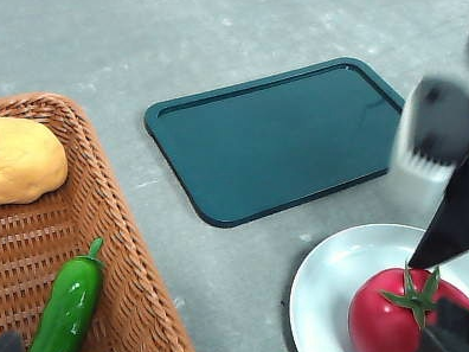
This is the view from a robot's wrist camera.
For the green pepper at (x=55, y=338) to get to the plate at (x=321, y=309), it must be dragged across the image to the right.
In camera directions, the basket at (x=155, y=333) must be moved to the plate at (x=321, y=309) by 11.6 centimetres right, 0.0 centimetres up and 8.1 centimetres forward.
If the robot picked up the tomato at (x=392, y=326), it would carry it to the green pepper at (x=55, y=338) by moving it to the left in the frame.
